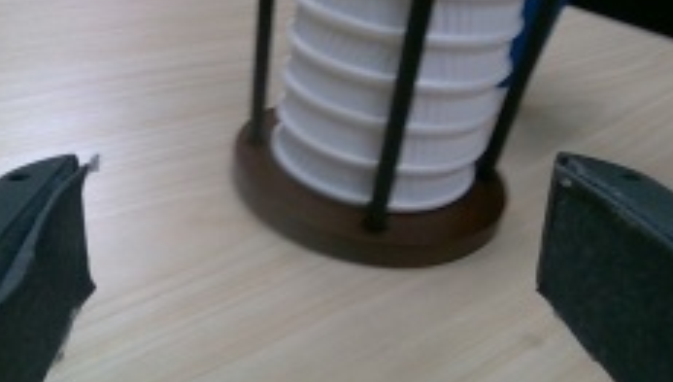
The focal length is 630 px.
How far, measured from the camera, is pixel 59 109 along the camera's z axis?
0.888 feet

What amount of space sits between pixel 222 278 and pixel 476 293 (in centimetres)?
8.2

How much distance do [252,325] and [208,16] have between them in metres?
0.282

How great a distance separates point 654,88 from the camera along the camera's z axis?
1.365ft

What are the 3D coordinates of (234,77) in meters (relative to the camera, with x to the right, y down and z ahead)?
(-0.055, -0.061, 0.330)

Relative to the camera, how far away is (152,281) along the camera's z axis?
0.624 feet

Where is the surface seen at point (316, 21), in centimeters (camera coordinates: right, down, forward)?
(-0.7, -5.5, 20.3)

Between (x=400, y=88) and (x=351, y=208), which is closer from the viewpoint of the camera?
(x=400, y=88)

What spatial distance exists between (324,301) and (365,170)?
0.152 ft

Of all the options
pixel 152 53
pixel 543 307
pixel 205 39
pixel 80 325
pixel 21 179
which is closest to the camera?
pixel 21 179

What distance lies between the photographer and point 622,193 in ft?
0.294

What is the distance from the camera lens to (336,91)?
20.7 cm

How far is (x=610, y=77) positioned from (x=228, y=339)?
341 mm

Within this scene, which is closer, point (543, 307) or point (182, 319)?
point (182, 319)

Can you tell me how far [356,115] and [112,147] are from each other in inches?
4.29

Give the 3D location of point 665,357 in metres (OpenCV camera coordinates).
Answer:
(0.038, 0.019, 0.081)

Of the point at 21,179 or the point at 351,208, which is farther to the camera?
the point at 351,208

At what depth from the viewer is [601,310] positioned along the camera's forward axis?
0.092 metres

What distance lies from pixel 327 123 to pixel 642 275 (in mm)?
140

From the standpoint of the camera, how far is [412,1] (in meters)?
0.175

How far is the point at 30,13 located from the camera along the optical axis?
36.5 centimetres

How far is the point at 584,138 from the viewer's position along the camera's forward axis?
1.100 feet

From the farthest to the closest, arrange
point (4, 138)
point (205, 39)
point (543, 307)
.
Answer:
point (205, 39) → point (4, 138) → point (543, 307)
